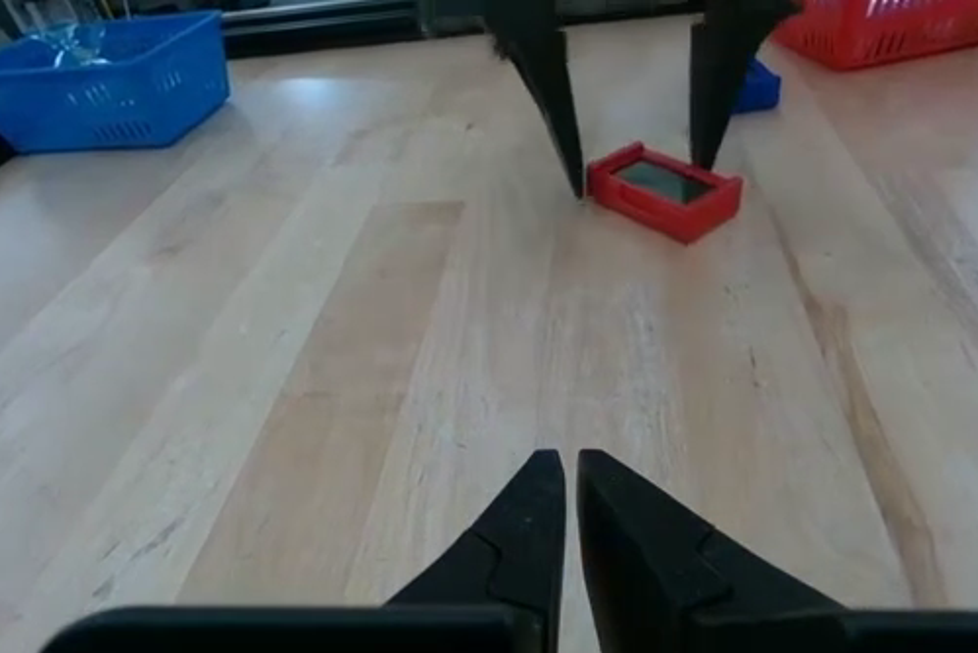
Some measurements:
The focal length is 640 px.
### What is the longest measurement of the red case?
68 mm, roughly.

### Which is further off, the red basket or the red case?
It's the red basket.

